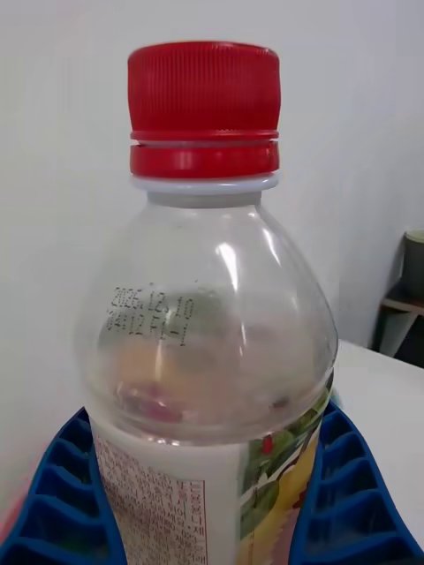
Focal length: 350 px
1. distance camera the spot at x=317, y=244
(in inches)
28.2 in
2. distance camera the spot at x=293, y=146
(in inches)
21.4 in
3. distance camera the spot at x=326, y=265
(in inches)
30.8 in
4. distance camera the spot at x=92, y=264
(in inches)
12.7 in
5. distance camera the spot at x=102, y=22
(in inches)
10.7 in
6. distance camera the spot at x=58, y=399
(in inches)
13.0 in
